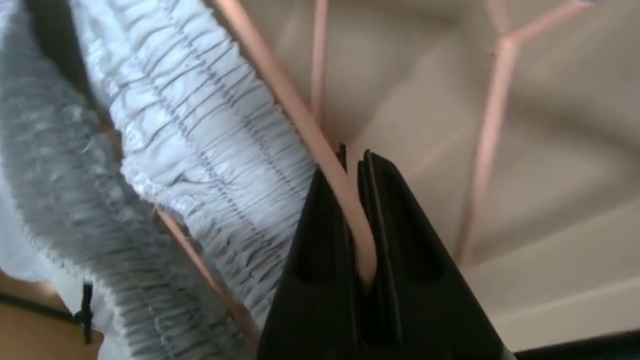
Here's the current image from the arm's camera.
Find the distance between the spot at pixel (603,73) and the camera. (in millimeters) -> 339 millimeters
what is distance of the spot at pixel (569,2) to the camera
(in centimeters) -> 30.5 centimeters
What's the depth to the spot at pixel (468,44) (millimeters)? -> 346 millimeters
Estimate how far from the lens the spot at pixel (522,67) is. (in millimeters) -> 355 millimeters
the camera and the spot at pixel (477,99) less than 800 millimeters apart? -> Yes
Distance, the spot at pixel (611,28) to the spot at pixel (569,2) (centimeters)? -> 4.3 centimeters
